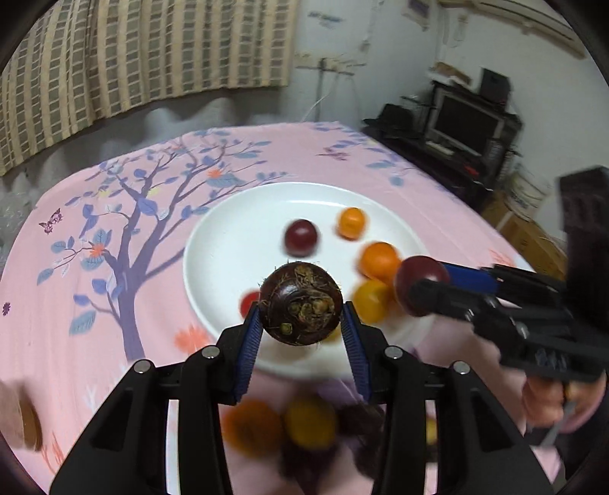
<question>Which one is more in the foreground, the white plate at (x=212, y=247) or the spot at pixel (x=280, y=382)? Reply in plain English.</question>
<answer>The spot at pixel (x=280, y=382) sits closer.</answer>
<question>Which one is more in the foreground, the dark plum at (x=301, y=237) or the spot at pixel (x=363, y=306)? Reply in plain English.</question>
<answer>The spot at pixel (x=363, y=306) sits closer.</answer>
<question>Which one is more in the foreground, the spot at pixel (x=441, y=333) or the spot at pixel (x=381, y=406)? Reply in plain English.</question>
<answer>The spot at pixel (x=381, y=406) sits closer.</answer>
